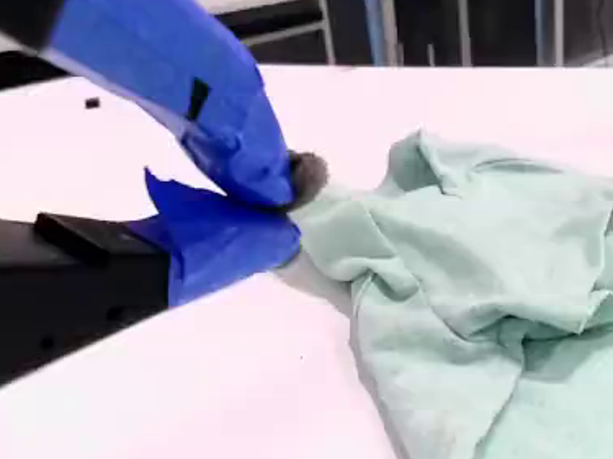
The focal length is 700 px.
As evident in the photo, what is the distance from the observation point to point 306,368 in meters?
0.223

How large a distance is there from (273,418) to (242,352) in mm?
45

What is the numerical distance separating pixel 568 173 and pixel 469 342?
0.165 meters

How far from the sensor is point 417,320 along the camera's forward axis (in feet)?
0.702

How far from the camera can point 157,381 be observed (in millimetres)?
231

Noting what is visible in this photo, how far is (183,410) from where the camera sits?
8.33 inches

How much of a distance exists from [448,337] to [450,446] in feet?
0.150

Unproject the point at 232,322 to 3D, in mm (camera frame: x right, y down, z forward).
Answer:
(-27, 38, 263)

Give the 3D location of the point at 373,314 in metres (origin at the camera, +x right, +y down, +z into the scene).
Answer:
(0.022, 0.030, 0.225)

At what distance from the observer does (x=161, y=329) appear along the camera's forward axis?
26.7cm

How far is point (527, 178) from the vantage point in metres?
0.334

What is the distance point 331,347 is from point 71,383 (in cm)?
8.7

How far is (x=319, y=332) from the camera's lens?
0.244 metres

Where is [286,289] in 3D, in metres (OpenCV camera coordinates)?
(-0.008, 0.027, 0.282)

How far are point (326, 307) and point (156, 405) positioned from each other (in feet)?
0.241

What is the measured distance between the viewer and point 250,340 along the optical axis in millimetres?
248

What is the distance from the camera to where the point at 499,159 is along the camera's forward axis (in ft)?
1.153
